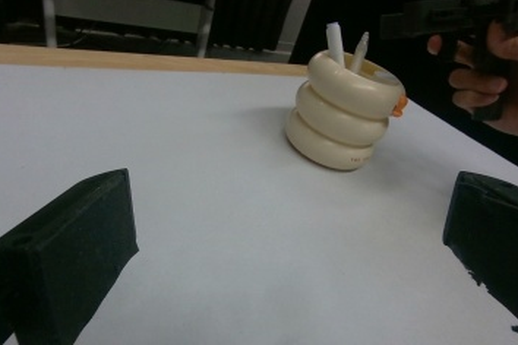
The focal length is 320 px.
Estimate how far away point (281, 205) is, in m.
0.266
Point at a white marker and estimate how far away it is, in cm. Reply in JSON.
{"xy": [332, 29], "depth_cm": 28.8}
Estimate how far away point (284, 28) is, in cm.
276.4
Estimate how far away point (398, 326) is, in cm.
20.7
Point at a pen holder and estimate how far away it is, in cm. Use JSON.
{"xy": [348, 101], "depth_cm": 28.8}
